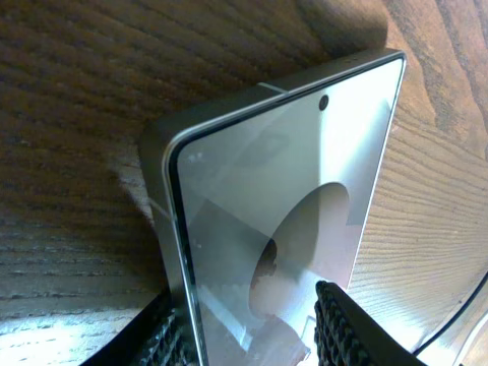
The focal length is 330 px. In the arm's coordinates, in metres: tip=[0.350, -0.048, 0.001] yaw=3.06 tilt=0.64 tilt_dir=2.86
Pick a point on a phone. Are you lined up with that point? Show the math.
Phone: at (261, 159)
Where the gripper would land if it went straight down: (254, 298)
Gap right in the image: about 0.002 m
Gap up in the image: about 0.045 m
Image right, in the arm's axes = (cos(yaw), sin(yaw)) = (cos(3.06), sin(3.06)) = (-0.997, 0.082)
Image up, in the arm's axes = (-sin(yaw), cos(yaw)) = (-0.082, -0.997)
Move = gap right * image right + gap up * image up = 0.002 * (-0.997, 0.082) + 0.045 * (-0.082, -0.997) = (-0.006, -0.045) m
Target = tip + move = (0.350, -0.048) + (-0.006, -0.045) = (0.344, -0.093) m
Length of the move = sqrt((-0.006)^2 + (-0.045)^2) = 0.045 m
Lined up (within 0.02 m)? 0.045 >= 0.02, so no
